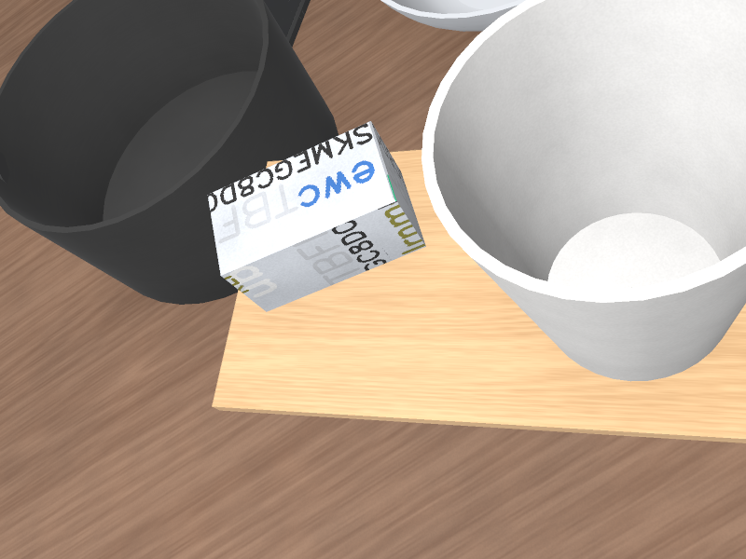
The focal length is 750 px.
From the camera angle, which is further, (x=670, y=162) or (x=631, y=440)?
(x=631, y=440)

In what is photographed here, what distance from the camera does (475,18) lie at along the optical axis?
38.2 centimetres

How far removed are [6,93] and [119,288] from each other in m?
0.125

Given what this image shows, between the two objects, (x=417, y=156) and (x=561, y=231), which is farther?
(x=417, y=156)

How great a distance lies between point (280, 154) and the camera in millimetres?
373

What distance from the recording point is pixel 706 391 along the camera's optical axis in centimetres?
23.8

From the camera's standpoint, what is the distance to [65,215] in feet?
1.437

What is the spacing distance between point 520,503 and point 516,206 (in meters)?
0.148

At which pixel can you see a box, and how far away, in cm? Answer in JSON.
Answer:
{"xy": [314, 219], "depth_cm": 27.2}

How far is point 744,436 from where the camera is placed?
0.230m

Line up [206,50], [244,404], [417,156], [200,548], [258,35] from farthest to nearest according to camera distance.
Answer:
1. [206,50]
2. [258,35]
3. [200,548]
4. [417,156]
5. [244,404]

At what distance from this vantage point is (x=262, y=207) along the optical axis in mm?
283

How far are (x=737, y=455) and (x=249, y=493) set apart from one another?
0.721ft

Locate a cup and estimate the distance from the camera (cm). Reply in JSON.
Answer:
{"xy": [602, 173], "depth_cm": 25.1}

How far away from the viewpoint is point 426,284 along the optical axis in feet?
0.947

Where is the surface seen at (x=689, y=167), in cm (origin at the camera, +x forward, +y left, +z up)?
(23.4, -9.9, 3.5)

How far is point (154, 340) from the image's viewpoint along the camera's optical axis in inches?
16.84

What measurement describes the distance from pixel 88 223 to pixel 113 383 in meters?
0.103

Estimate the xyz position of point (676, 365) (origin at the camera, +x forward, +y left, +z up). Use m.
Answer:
(0.229, -0.093, -0.026)
